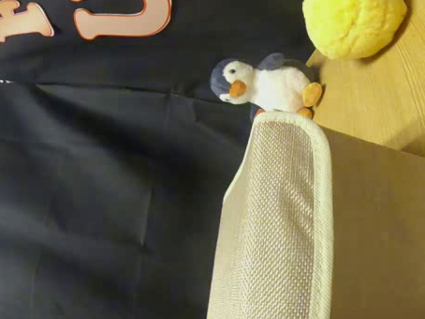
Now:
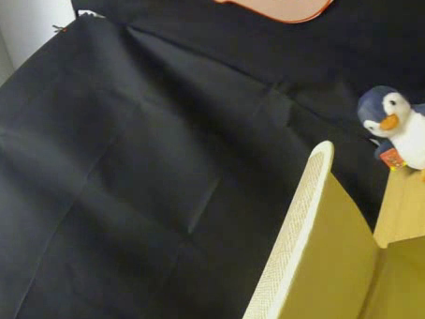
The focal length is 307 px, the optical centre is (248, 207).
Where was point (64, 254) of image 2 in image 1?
[49, 293]
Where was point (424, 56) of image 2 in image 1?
[276, 16]
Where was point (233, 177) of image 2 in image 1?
[165, 184]
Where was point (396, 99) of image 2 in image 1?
[235, 67]
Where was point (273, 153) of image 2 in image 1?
[194, 150]
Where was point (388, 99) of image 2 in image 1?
[227, 70]
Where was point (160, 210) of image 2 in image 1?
[112, 232]
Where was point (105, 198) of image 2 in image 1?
[64, 236]
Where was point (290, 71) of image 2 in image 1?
[180, 74]
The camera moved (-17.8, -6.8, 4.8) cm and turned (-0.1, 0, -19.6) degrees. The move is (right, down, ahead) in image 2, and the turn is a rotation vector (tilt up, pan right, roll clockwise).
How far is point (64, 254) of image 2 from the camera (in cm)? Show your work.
Match in image 1: (49, 293)
Lens distortion: too large to triangulate
Depth: about 72.3 cm
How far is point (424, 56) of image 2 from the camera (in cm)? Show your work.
Match in image 1: (276, 16)
Lens distortion: too large to triangulate
Depth: about 56.2 cm
